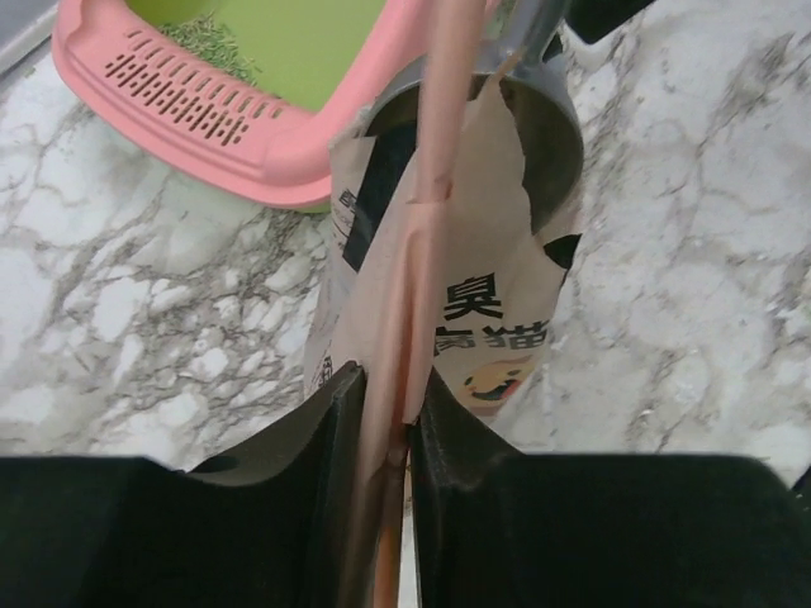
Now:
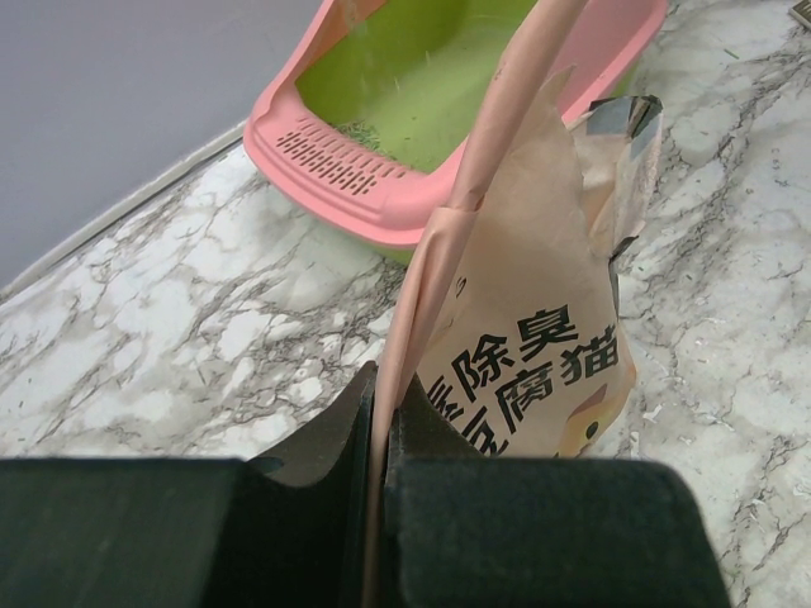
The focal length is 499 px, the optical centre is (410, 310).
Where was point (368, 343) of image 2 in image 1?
[269, 303]
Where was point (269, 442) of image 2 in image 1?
[182, 426]
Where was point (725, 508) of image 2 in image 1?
[623, 421]
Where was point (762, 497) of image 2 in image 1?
[652, 406]
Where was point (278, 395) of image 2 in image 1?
[179, 373]
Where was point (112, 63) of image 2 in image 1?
out of view
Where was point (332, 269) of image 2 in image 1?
[211, 218]
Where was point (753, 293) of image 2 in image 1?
[644, 212]
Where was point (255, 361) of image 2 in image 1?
[143, 338]
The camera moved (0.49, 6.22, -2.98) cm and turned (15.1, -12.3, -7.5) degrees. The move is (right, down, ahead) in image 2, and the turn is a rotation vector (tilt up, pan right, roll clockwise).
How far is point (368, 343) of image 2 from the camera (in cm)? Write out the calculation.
Match in image 1: (269, 303)
Lens distortion: small
With the camera's turn undone = (269, 303) rotated by (-15.1, 12.3, 7.5) degrees = (371, 424)
Parallax in y = 424 − 343 = 81 px
Pixels from centre = 424 − 310 = 114 px
Depth = (focal length × move down − pixels from centre × move ahead) ÷ parallax = (499 × 6.22 − 114 × (-2.98)) ÷ 81 = (3103.78 − (-339.72)) ÷ 81 = 3443.5 ÷ 81 = 42.5 cm
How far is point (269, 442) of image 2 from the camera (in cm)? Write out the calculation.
Match in image 1: (182, 426)
Lens distortion: small
With the camera's turn undone = (182, 426) rotated by (-15.1, 12.3, 7.5) degrees = (266, 536)
Parallax in y = 536 − 442 = 94 px
Pixels from centre = 536 − 310 = 226 px
Depth = (focal length × move down − pixels from centre × move ahead) ÷ parallax = (499 × 6.22 − 226 × (-2.98)) ÷ 94 = (3103.78 − (-673.48)) ÷ 94 = 3777.26 ÷ 94 = 40.2 cm
